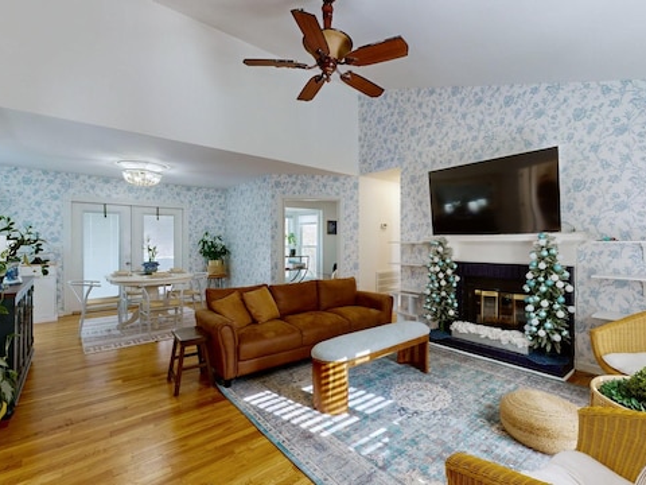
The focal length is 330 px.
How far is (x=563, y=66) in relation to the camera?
2934mm

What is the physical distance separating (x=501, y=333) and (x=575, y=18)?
2.93 m

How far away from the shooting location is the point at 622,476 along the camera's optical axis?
45.4 inches

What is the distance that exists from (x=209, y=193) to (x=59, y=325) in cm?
338

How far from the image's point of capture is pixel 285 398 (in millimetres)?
2806

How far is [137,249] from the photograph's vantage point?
6.69m

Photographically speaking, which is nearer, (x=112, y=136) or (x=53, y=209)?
(x=112, y=136)

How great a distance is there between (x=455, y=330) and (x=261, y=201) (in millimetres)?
3822

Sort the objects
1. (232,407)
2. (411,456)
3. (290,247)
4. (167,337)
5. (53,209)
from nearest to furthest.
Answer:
1. (411,456)
2. (232,407)
3. (167,337)
4. (53,209)
5. (290,247)

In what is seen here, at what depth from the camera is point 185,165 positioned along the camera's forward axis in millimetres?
5122

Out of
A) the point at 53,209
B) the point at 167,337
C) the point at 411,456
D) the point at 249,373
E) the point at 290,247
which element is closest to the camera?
the point at 411,456

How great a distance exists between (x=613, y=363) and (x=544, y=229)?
137 centimetres

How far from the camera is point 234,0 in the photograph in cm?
339

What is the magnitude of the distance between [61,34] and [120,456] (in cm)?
358

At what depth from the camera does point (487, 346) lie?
11.6 feet

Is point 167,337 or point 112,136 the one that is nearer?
point 112,136

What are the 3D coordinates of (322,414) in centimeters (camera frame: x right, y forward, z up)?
(1, 252, -131)

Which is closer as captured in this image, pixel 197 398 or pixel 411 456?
pixel 411 456

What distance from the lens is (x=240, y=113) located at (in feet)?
14.2

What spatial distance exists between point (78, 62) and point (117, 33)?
1.68 ft

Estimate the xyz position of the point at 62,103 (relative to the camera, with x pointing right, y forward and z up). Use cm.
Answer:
(-235, 327, 127)

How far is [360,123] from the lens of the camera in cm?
567

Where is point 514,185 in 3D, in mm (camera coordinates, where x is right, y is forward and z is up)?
(2075, 3354, 612)
